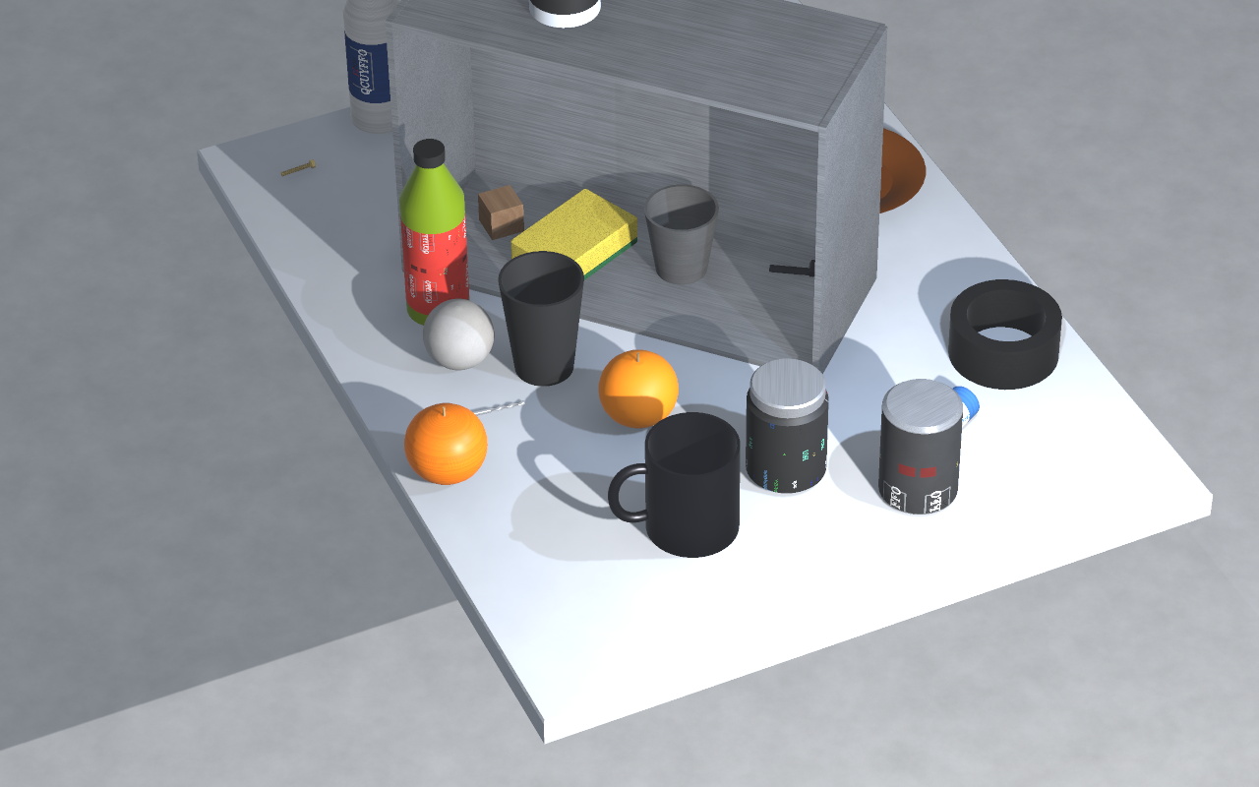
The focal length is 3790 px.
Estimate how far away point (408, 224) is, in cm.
363.7
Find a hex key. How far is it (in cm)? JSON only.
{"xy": [795, 270], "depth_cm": 375.2}
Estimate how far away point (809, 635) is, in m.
3.402
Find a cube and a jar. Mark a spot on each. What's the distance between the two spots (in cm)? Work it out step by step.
Cube: pixel (501, 212), depth: about 378.1 cm
Jar: pixel (787, 426), depth: about 346.7 cm
Difference in the image plane: about 34.4 cm
Depth difference = 378.1 - 346.7 = 31.4 cm
Distance = sqrt(difference in the image plane^2 + depth difference^2) = sqrt(34.4^2 + 31.4^2) = 46.6 cm
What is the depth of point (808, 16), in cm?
356.7
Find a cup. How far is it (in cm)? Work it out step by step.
Pixel: (542, 314)
Opposite edges: (535, 251), (560, 382)
Apparent span = sqrt((560 - 535)^2 + (382 - 251)^2) = 133 px
Physical span: about 12.9 cm
Distance = focal length * physical span / apparent span = 3790 * 12.9 / 133 = 367.6 cm
